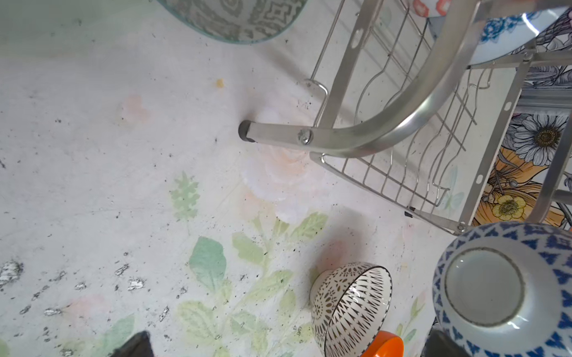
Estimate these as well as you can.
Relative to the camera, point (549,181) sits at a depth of 12 inches.
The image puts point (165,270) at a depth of 9 inches.
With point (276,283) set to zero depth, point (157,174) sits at -4 inches.
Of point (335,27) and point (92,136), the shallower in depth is point (92,136).
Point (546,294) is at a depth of 6 inches.
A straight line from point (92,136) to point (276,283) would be 8 inches long.
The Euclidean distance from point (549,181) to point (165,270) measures 16 inches.
